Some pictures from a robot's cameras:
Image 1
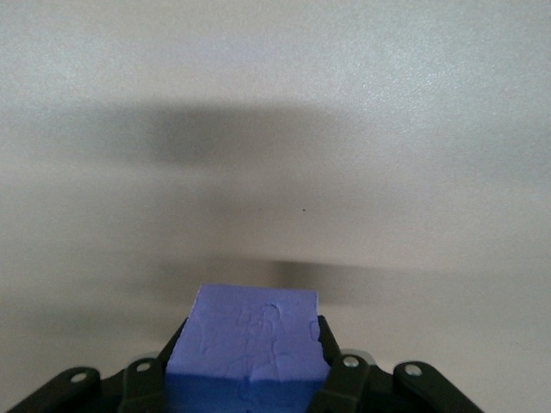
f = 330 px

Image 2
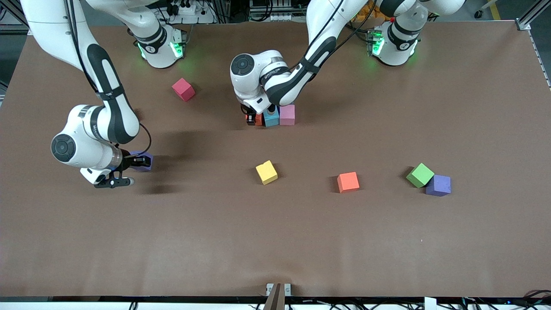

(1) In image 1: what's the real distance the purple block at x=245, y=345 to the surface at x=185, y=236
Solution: 96 millimeters
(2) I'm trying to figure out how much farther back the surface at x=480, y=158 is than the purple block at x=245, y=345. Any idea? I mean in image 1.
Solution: 53 millimeters
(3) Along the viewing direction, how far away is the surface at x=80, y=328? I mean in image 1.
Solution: 225 millimeters
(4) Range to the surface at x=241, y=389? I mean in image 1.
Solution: 107 millimeters
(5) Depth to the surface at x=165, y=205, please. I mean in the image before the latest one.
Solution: 195 millimeters
